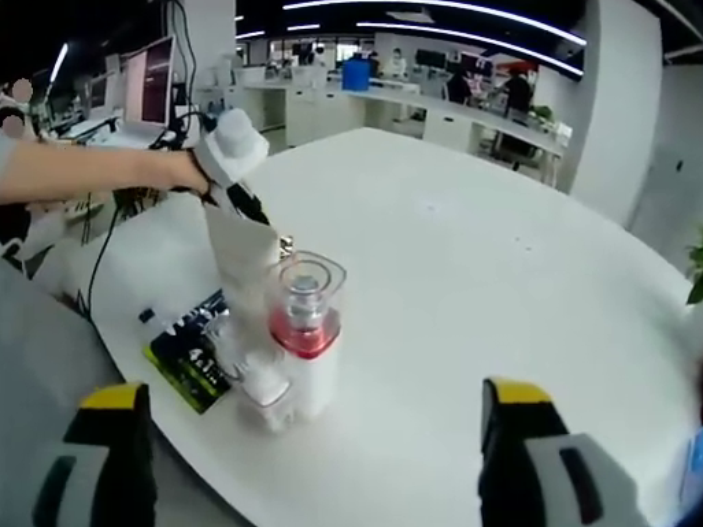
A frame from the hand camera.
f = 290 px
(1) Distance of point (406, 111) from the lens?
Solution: about 395.9 centimetres
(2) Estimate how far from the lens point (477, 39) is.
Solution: about 376.0 centimetres
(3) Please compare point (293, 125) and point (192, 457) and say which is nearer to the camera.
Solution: point (192, 457)
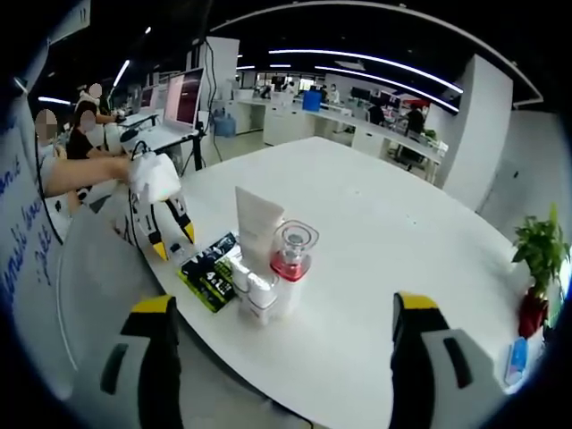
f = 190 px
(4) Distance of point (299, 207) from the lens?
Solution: about 49.1 centimetres
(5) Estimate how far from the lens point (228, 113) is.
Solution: about 328.1 centimetres
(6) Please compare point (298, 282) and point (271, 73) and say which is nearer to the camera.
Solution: point (298, 282)
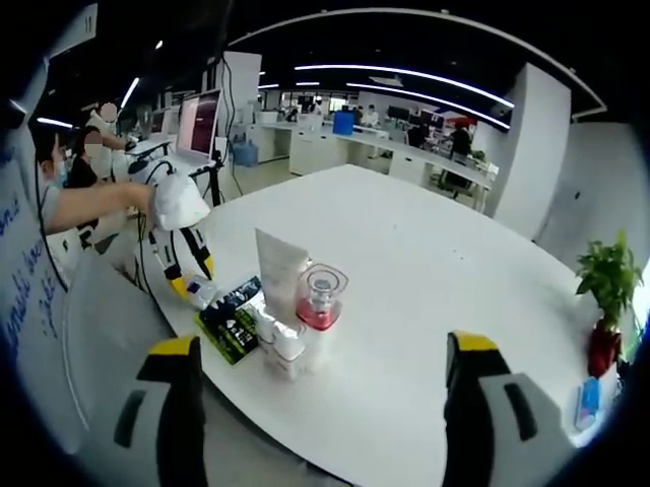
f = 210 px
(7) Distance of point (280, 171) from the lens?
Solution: about 317.5 centimetres
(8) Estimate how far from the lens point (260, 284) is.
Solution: about 37.3 centimetres
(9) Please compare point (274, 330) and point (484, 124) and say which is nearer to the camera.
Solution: point (274, 330)
